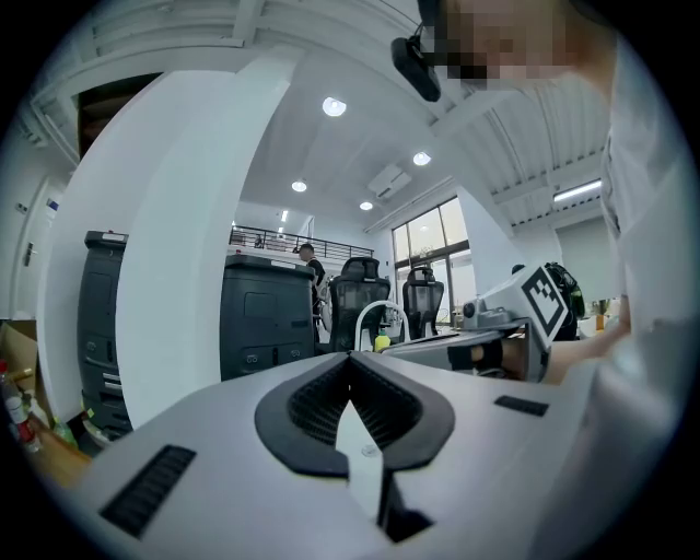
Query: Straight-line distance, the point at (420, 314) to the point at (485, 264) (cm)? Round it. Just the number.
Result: 398
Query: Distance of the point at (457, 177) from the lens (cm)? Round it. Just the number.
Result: 174
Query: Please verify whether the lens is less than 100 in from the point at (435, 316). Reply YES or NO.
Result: YES.
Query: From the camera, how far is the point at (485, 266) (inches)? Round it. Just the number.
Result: 149
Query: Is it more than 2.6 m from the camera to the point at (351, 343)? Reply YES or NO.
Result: NO.
